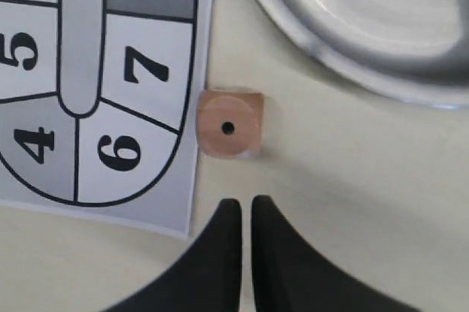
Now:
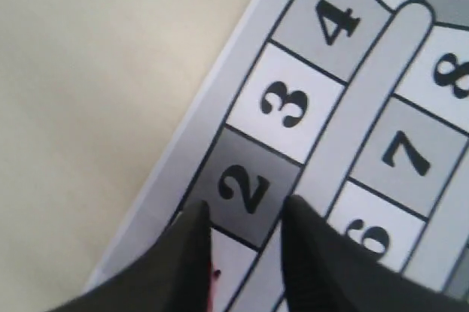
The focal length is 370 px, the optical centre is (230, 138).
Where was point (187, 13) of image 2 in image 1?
out of view
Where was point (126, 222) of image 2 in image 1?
out of view
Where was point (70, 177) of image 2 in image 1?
out of view
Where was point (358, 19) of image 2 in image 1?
out of view
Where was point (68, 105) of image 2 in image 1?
out of view
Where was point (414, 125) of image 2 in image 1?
out of view
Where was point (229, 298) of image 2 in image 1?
out of view
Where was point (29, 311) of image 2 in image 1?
out of view
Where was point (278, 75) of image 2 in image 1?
out of view
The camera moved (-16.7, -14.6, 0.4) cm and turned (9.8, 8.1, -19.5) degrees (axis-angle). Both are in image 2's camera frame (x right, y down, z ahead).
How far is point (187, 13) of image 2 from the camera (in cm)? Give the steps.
In image 1: out of view, so can't triangulate
Depth by eye ≈ 18.1 cm
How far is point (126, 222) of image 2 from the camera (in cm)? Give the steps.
In image 1: out of view, so can't triangulate
Depth by eye ≈ 18.3 cm
